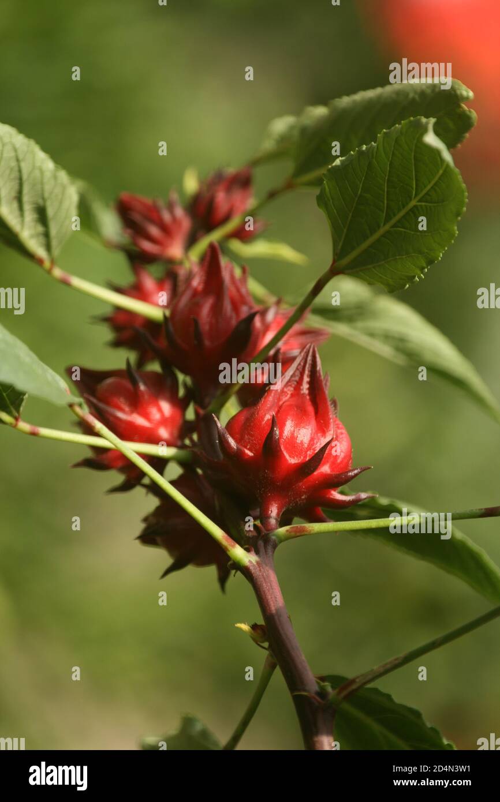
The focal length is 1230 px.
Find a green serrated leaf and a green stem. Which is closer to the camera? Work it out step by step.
Green serrated leaf: at (375, 120), depth ≈ 39.4 cm
Green stem: at (168, 490), depth ≈ 31.5 cm
Comparison: 31.5 < 39.4
Answer: green stem
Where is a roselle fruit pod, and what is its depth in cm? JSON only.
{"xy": [284, 449], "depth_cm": 32.4}
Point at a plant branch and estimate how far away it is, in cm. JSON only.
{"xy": [290, 650], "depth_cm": 30.0}
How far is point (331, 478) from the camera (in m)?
0.328
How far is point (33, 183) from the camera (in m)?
0.388
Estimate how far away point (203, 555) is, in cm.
35.4
